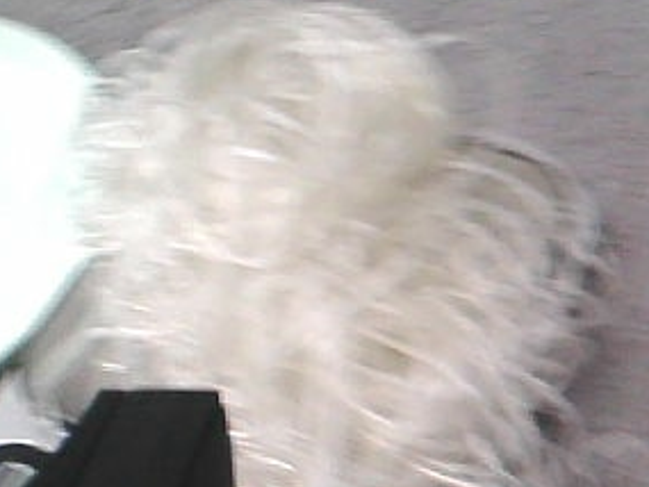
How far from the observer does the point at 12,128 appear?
449 millimetres

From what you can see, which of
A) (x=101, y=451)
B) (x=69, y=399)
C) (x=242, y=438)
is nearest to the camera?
(x=101, y=451)

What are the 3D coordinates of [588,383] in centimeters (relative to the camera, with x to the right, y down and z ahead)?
(8.8, 4.7, 37.0)

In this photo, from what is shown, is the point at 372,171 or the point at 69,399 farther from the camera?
the point at 69,399

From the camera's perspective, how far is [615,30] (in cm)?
46.9

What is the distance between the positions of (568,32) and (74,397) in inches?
10.05

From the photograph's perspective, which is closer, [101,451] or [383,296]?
[101,451]

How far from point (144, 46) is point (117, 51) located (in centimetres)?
1.1

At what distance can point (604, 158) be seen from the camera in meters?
0.426

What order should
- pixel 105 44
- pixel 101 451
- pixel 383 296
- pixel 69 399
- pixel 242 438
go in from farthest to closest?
pixel 105 44 → pixel 69 399 → pixel 242 438 → pixel 383 296 → pixel 101 451

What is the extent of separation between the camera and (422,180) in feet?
1.007

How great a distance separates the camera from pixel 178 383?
1.054ft

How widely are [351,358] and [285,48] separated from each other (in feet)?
0.296

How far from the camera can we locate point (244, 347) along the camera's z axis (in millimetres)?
297

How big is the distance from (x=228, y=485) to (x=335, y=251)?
0.585 feet

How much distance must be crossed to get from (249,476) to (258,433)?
0.017 meters

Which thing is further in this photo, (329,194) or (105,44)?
(105,44)

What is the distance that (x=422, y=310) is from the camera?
0.292 m

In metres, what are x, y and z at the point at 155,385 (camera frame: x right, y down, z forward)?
(-0.047, 0.040, 0.334)

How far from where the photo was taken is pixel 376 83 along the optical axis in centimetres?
30.8

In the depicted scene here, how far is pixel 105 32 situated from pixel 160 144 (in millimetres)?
190

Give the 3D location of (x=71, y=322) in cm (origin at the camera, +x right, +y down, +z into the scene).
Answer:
(-7.5, 2.3, 35.4)

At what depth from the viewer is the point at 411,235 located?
0.298m
